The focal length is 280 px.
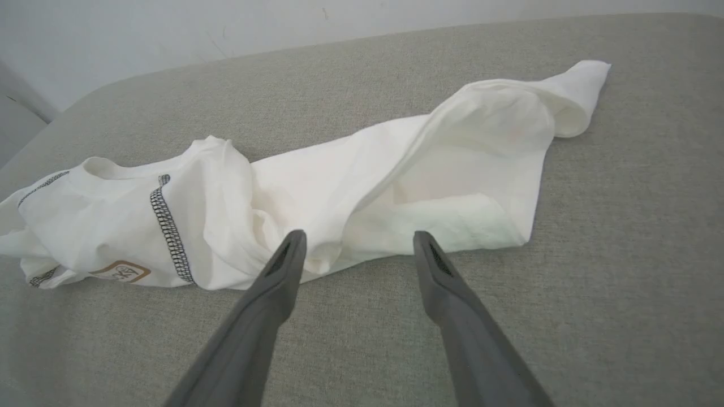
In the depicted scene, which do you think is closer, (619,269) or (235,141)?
(619,269)

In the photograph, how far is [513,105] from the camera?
159 mm

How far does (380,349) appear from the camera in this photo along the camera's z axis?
151 mm

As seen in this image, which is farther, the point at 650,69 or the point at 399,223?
the point at 650,69

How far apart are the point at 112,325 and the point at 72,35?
2.712 feet

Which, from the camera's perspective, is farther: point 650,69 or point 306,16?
point 306,16

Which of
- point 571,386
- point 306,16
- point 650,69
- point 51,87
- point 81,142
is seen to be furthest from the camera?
point 51,87

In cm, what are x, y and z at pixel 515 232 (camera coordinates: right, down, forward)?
(7.9, 1.5, 14.3)

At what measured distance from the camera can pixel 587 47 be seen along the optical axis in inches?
10.89

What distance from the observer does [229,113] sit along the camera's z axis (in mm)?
301

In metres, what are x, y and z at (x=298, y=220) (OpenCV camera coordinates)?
(-0.036, 0.011, 0.161)

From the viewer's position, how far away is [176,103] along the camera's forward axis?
1.153 feet

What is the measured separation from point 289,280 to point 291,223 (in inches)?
3.16

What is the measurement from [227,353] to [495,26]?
0.404 metres

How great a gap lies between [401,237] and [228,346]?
0.106 m

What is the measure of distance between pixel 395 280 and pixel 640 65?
308 mm

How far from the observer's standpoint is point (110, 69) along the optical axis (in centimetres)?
69.3

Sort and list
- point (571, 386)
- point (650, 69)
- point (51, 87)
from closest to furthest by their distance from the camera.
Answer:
point (571, 386) → point (650, 69) → point (51, 87)

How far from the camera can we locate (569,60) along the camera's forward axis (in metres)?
0.263

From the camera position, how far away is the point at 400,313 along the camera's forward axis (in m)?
0.157

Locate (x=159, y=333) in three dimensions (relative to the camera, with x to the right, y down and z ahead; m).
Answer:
(-0.136, 0.088, 0.183)

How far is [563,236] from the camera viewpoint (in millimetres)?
160

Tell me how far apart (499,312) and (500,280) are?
18 mm
